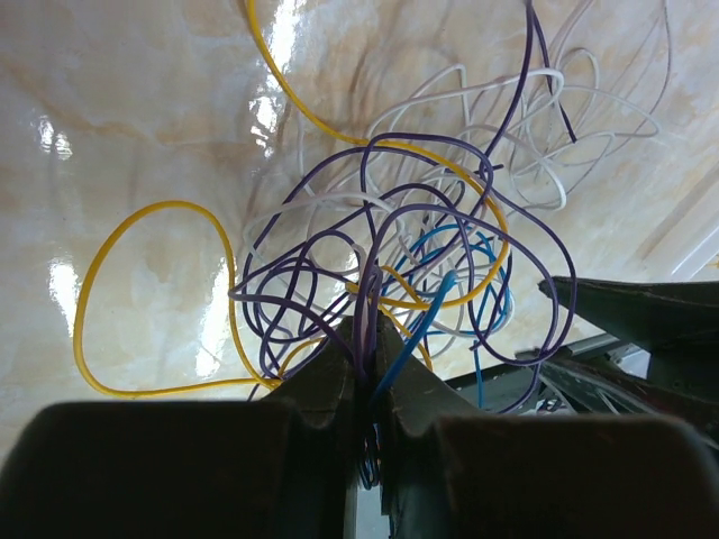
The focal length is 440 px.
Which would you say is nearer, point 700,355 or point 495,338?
point 700,355

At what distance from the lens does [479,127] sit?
193 mm

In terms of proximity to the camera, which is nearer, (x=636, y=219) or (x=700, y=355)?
(x=700, y=355)

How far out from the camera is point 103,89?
114 mm

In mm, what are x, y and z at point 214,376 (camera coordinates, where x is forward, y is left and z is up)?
(216, 75, -53)

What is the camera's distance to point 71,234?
0.13m

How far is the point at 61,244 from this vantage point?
134 mm

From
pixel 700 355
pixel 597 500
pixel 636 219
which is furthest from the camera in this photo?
pixel 636 219

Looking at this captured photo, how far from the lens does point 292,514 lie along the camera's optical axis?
39 mm

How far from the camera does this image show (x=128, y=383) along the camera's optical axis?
18.8cm

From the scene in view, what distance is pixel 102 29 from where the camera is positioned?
0.10 m

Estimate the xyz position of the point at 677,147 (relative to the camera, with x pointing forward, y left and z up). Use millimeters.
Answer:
(311, -224, 88)

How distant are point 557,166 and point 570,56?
0.07m

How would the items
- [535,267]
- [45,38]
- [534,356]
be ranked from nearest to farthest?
[45,38], [535,267], [534,356]

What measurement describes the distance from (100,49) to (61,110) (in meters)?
0.02

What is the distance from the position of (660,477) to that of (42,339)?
0.599 ft

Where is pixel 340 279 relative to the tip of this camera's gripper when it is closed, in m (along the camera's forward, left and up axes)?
(0.045, 0.012, 0.015)

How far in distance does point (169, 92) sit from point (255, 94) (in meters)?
0.03

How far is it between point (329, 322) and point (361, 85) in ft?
0.40

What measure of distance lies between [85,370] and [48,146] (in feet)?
0.31

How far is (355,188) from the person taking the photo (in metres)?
0.18

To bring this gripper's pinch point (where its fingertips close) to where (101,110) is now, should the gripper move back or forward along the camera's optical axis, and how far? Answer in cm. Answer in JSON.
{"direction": "back", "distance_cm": 3.3}

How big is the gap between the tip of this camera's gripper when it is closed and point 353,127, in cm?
7.3

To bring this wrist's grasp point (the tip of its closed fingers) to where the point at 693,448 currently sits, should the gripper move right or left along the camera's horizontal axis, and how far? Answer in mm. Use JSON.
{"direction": "right", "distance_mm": 23}

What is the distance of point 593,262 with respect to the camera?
374mm

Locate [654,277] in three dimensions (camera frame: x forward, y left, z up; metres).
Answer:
(0.417, -0.278, -0.007)

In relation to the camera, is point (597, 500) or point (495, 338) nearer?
point (597, 500)
